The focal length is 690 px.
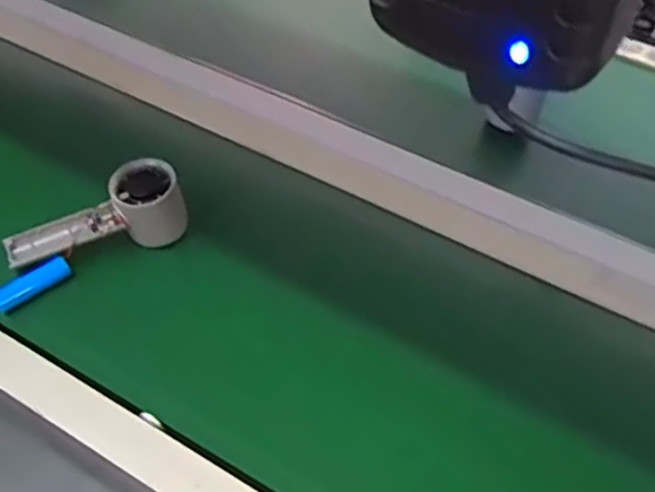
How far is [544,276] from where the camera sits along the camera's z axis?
0.634 metres

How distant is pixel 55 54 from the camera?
800 mm

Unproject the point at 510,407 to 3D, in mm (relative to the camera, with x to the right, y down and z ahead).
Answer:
(214, 191, 793)

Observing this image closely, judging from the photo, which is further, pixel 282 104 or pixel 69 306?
pixel 282 104

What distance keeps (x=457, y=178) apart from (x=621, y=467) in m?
0.376

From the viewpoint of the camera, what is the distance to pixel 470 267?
0.801 m

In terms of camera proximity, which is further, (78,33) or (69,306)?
(78,33)

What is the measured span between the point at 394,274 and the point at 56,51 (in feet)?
1.472

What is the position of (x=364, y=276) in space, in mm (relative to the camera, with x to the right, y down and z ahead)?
(40, 37, 761)

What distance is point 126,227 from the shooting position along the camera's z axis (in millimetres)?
608

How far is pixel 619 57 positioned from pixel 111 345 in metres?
0.666

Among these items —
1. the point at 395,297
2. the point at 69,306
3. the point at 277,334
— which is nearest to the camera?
the point at 69,306

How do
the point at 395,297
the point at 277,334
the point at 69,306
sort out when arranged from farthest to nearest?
the point at 395,297
the point at 277,334
the point at 69,306

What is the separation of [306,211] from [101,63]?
282 mm

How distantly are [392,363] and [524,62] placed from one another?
26.55 inches

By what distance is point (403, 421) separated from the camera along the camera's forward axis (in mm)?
800

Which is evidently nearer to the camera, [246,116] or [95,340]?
[95,340]

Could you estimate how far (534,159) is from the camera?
79.7cm

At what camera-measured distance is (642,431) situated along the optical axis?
74.6 cm

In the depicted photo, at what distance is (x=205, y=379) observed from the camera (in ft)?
2.286

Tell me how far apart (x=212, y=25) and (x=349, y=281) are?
113.8 centimetres

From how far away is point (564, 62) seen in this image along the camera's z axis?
0.135 m

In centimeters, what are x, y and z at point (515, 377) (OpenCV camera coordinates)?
(21.8, 15.5, 79.0)
